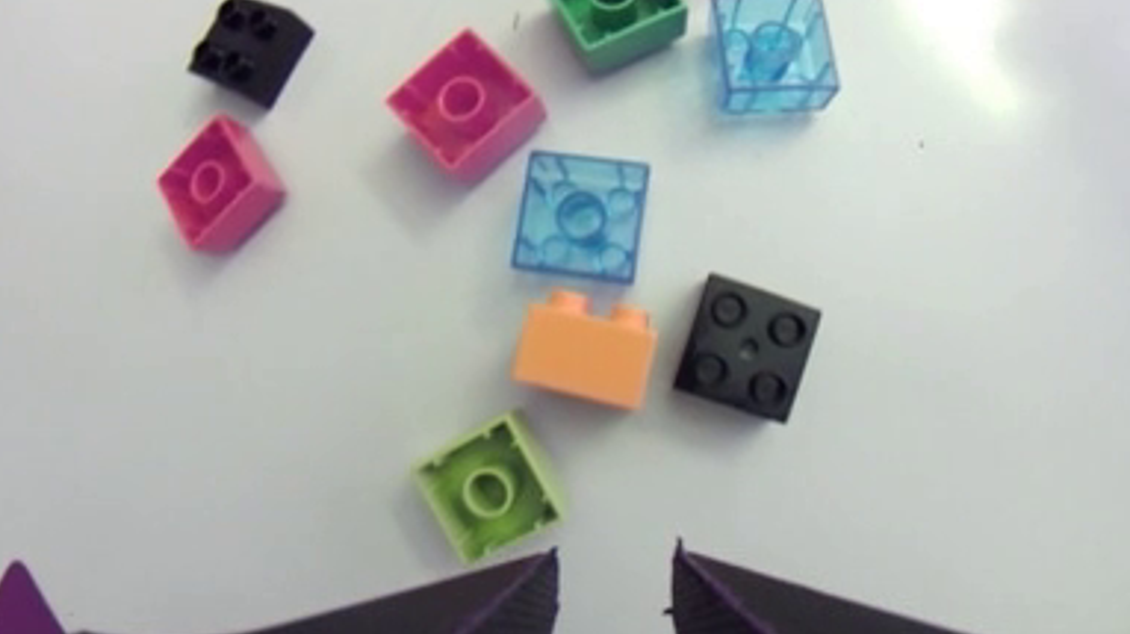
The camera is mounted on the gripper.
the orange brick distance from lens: 0.16 m
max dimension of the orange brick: 0.03 m
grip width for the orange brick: 0.02 m
